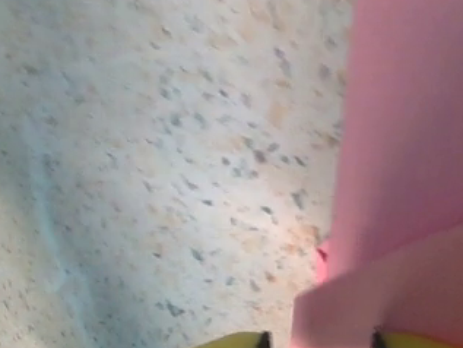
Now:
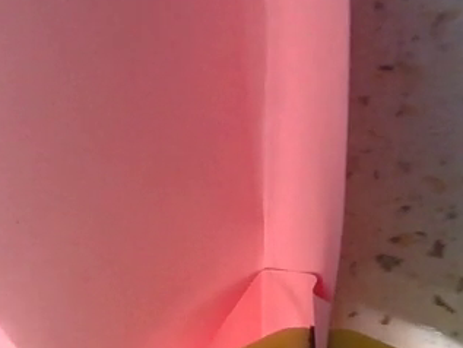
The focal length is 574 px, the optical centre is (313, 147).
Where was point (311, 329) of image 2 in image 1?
on the gripper
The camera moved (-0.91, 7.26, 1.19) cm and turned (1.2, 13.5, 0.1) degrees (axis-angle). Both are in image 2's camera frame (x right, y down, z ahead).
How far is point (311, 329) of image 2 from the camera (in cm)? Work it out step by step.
In image 1: it moves with the camera, so can't triangulate
Depth by eye ≈ 9.1 cm
